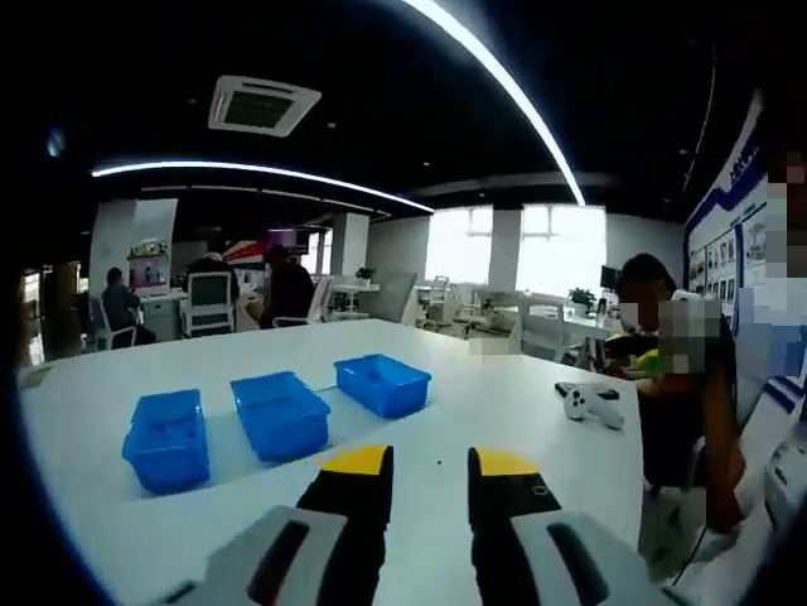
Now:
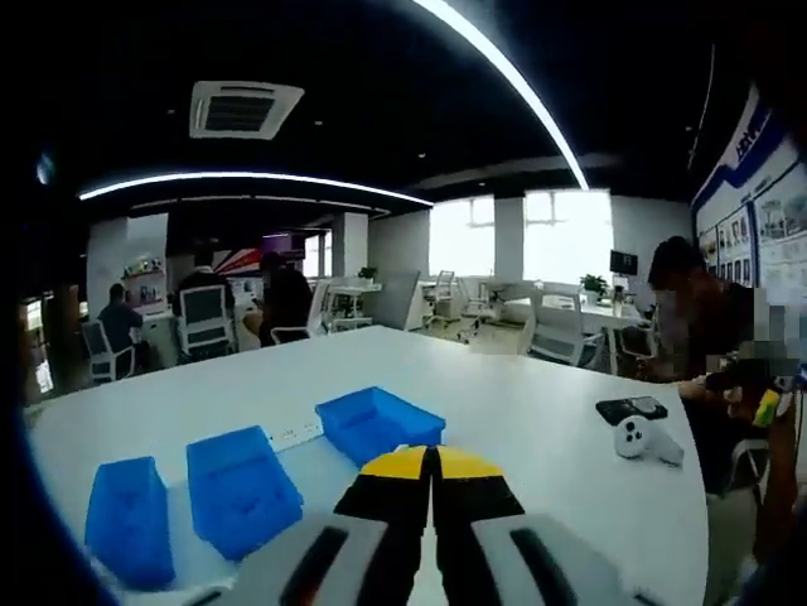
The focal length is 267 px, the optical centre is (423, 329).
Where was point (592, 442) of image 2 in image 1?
[547, 406]
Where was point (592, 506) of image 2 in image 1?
[540, 443]
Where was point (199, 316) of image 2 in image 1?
[204, 300]
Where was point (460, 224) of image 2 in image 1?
[459, 231]
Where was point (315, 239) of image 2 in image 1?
[316, 236]
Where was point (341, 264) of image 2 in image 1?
[339, 263]
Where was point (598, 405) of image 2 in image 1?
[557, 384]
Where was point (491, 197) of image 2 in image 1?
[490, 208]
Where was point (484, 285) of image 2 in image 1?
[477, 293]
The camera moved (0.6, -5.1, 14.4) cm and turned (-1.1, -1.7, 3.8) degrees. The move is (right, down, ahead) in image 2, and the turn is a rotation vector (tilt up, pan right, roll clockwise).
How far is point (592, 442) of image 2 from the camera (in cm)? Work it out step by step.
Same point in image 1: (547, 406)
Lens distortion: too large to triangulate
Depth ≈ 33.9 cm
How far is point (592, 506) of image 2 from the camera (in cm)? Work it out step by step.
Same point in image 1: (540, 443)
Lens distortion: too large to triangulate
Depth ≈ 21.5 cm
